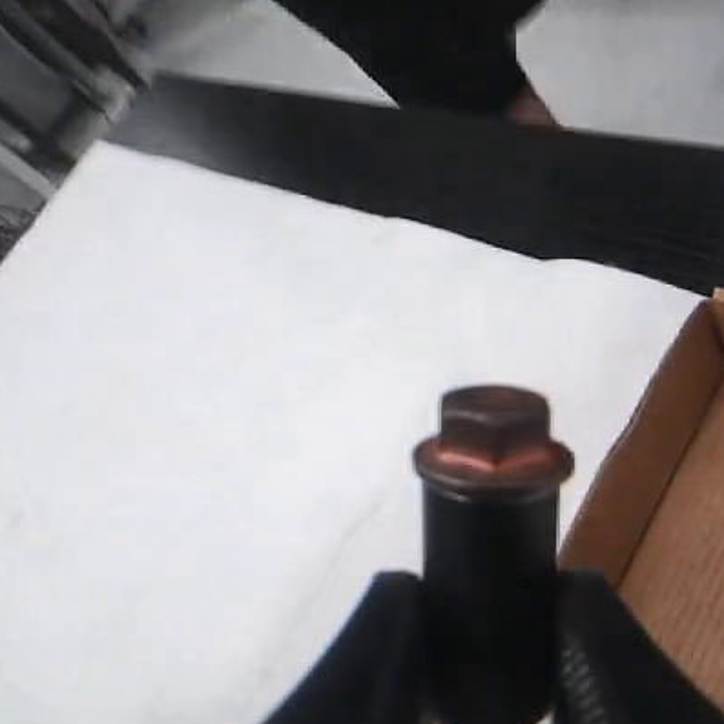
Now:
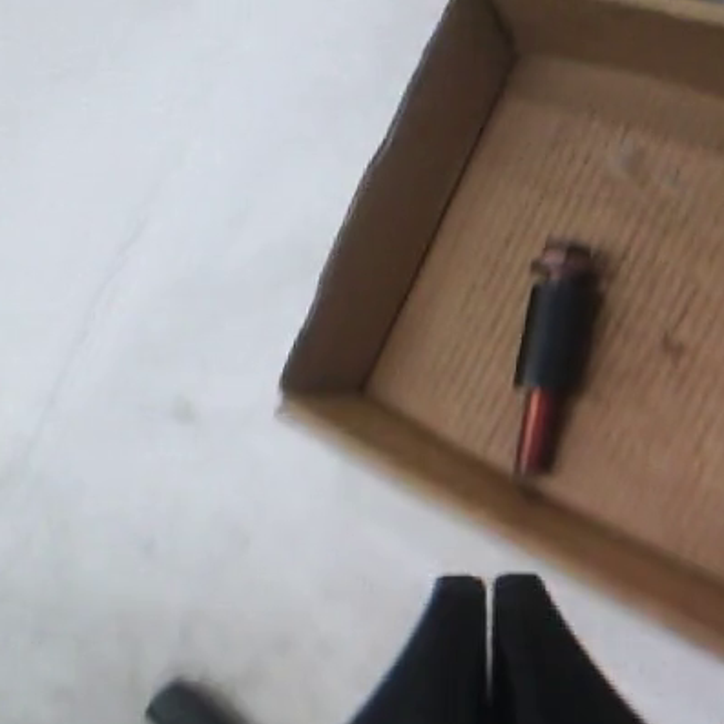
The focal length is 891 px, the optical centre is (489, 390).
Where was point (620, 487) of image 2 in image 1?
out of view
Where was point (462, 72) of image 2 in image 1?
[683, 379]
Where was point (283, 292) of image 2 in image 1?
hidden
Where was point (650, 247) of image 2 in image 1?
out of view
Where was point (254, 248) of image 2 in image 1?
hidden
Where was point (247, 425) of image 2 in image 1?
hidden
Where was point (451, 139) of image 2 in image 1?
[670, 434]
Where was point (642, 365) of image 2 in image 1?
out of view
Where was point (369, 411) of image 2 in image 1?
hidden
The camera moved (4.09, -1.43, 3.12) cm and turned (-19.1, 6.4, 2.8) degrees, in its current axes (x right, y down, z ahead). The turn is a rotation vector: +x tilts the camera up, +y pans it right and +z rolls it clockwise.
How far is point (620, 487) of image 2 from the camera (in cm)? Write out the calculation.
Match in image 1: out of view, so can't triangulate
Estimated depth: about 27.0 cm
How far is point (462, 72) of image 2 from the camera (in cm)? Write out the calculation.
Match in image 1: (683, 379)
Lens distortion: small
Corrected for the turn = (683, 379) rotated by (19.1, -6.4, -2.8) degrees = (581, 64)
Parallax in x = 581 - 462 = 119 px
Pixels from centre = 581 - 489 = 92 px
Depth = (focal length * move right - pixels from centre * move ahead) / parallax = (891 * 4.09 - 92 * 3.12) / 119 = (3644.19 - 287.04) / 119 = 3357.15 / 119 = 28.2 cm
